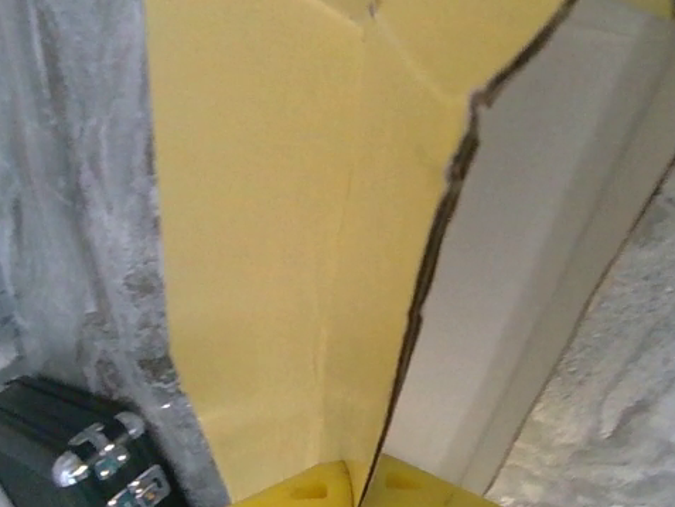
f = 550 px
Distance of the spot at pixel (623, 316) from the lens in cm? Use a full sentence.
The distance between the lens and the spot at pixel (623, 316) is 15.1 centimetres.
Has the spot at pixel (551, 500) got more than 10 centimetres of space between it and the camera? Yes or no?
Yes.
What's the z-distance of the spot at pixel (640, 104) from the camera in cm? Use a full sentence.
The spot at pixel (640, 104) has a depth from the camera of 12.5 centimetres.
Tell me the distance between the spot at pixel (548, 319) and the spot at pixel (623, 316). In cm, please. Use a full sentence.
Between the spot at pixel (548, 319) and the spot at pixel (623, 316), the distance is 2.2 centimetres.
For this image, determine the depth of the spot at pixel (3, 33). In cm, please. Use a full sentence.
Seen from the camera, the spot at pixel (3, 33) lies at a depth of 28.3 centimetres.
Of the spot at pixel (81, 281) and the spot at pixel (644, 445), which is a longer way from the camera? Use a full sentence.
Looking at the spot at pixel (81, 281) and the spot at pixel (644, 445), the one further back is the spot at pixel (81, 281).
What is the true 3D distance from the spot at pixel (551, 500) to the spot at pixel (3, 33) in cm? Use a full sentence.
The real-world distance between the spot at pixel (551, 500) and the spot at pixel (3, 33) is approximately 32.8 centimetres.
